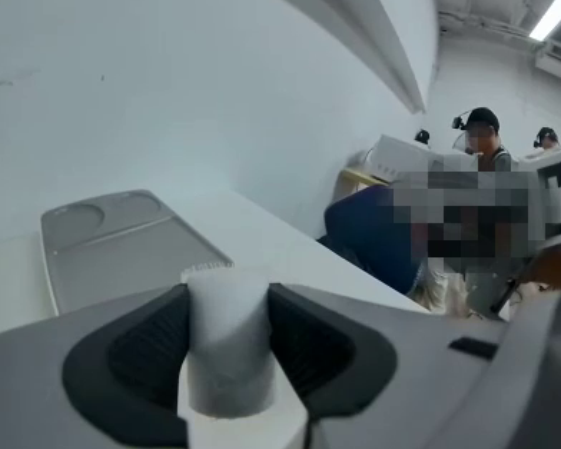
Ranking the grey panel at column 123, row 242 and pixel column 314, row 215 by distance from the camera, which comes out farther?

pixel column 314, row 215

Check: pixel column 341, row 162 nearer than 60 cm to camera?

no

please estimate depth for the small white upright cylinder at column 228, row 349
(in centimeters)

10.7 cm

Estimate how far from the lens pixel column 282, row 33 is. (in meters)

0.470 m

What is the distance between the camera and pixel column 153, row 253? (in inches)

9.5 in

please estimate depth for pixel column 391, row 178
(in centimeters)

119.8 cm

